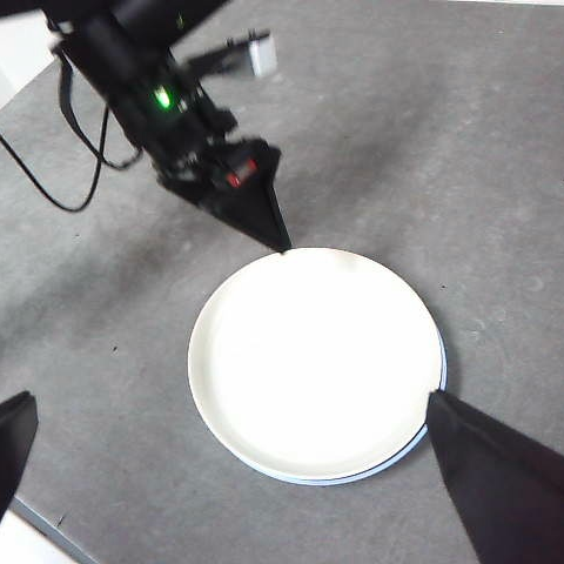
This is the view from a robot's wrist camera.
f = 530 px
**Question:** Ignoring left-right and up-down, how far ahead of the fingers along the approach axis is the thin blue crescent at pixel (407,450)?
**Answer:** About 0.210 m

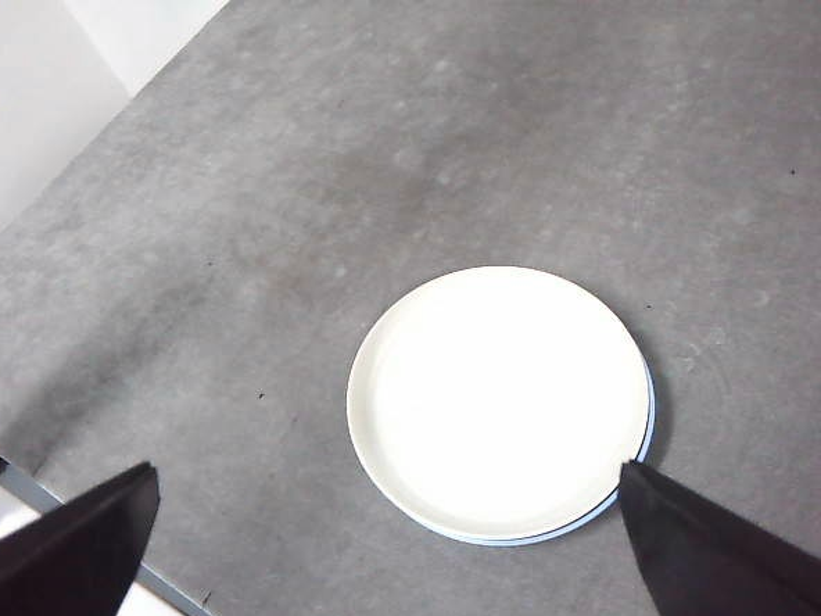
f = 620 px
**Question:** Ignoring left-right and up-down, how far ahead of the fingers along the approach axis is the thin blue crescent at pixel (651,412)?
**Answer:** About 0.254 m

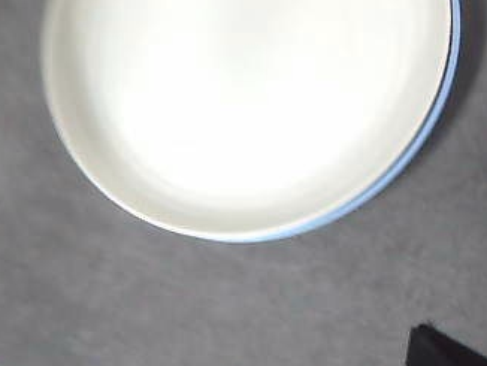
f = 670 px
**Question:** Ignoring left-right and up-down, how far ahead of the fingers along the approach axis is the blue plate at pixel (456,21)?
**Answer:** About 0.206 m

